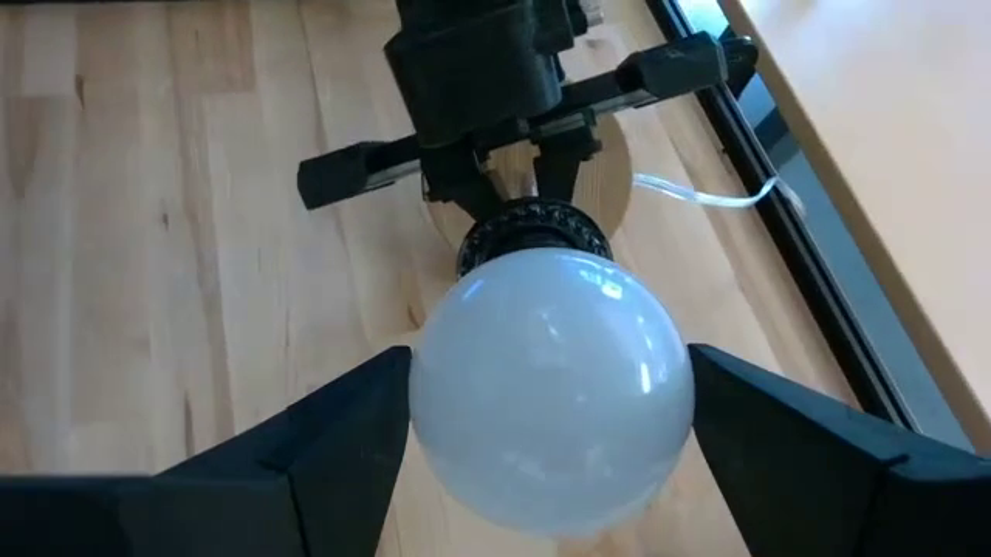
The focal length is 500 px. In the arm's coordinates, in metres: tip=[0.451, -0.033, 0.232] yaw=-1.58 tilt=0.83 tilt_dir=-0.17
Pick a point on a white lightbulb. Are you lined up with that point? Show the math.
White lightbulb: pixel (552, 393)
Spot straight below the gripper: (553, 366)
Error right in the image ≈ -0.005 m
Error up in the image ≈ -0.009 m
Image right, in the arm's axes = (cos(yaw), sin(yaw)) = (cos(-1.58), sin(-1.58)) = (-0.009, -1.000)
Image up, in the arm's axes = (-sin(yaw), cos(yaw)) = (1.000, -0.009)
Move = error right * image right + error up * image up = -0.005 * (-0.009, -1.000) + (-0.009) * (1.000, -0.009) = (-0.009, 0.005) m
New position = tip + move = (0.451, -0.033) + (-0.009, 0.005) = (0.442, -0.028) m
Distance to move = sqrt((-0.009)^2 + 0.005^2) = 0.010 m
Lined up (within 0.02 m)? 0.010 < 0.02, so yes
